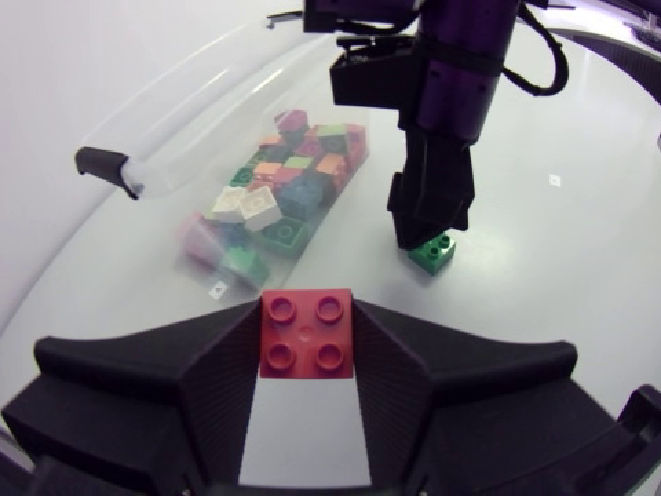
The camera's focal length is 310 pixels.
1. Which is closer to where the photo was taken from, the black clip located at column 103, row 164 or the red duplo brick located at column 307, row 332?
the red duplo brick
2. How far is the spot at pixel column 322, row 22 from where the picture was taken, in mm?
approx. 125 mm
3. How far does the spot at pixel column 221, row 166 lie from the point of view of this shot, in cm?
approx. 17.0 cm
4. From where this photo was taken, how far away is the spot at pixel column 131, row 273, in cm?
approx. 34.2 cm
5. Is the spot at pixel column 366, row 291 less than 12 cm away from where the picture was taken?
nope
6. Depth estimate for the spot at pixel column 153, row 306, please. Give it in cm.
approx. 30.4 cm
